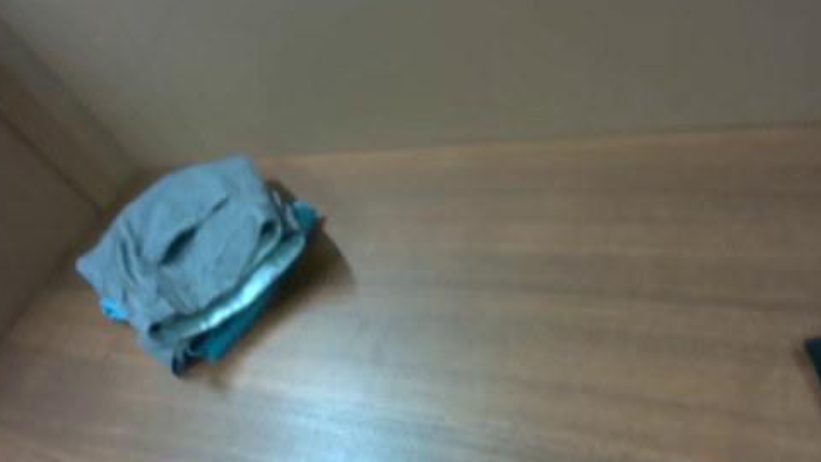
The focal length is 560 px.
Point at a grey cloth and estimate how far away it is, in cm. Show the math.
Pixel: (199, 245)
Endpoints: (124, 309), (265, 187)
Size in the image = sqrt((265 - 124)^2 + (309 - 187)^2) = 186 px
True size: about 20.9 cm
Depth = focal length * true size / size in the image = 560 * 20.9 / 186 = 62.9 cm
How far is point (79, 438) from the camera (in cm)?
64.5
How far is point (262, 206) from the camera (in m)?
0.63
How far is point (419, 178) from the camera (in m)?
0.72
